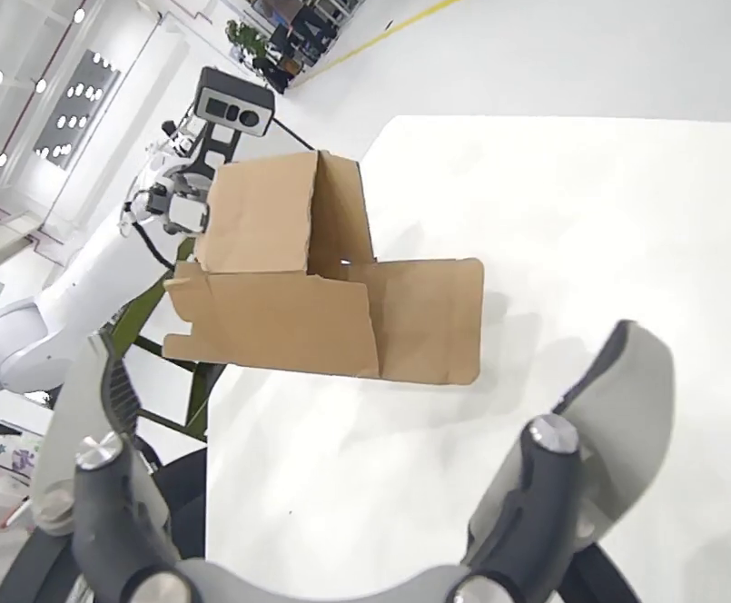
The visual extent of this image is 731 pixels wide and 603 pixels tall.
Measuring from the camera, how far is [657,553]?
175 mm

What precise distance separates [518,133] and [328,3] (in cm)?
414.5

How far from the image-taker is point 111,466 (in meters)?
0.076

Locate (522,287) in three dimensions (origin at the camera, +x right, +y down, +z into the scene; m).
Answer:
(0.110, -0.010, 0.310)

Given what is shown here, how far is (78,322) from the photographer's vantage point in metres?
0.503

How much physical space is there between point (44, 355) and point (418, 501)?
491 mm

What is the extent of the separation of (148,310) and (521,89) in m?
1.384

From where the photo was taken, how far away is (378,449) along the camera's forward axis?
0.352 m

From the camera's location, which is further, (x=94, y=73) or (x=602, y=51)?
(x=94, y=73)

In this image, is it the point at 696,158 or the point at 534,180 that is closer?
the point at 696,158

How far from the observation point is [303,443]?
1.471ft

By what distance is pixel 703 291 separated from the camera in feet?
0.693

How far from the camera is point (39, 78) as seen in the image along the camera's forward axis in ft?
17.803

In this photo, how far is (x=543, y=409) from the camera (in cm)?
25.2

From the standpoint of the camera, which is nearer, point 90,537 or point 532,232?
point 90,537

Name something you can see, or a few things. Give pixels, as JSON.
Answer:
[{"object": "carton", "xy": [327, 282]}]

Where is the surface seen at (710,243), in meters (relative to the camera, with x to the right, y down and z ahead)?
(0.174, -0.029, 0.218)

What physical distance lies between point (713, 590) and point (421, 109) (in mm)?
2066
